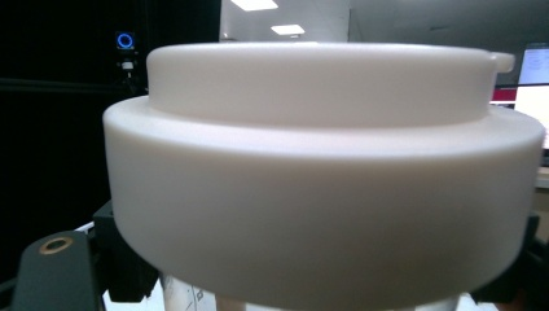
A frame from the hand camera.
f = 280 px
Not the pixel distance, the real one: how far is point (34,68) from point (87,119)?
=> 25.7 centimetres
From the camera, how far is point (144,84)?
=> 128.1 centimetres
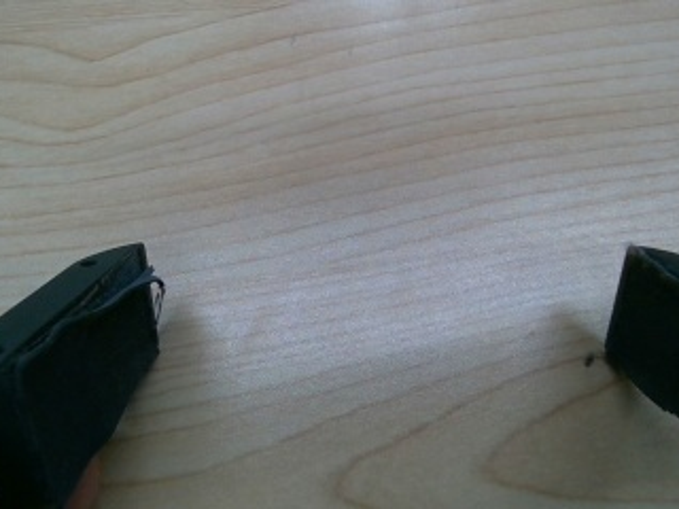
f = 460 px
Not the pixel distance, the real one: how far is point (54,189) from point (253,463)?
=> 8.2 centimetres
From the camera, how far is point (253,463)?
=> 9.1 centimetres
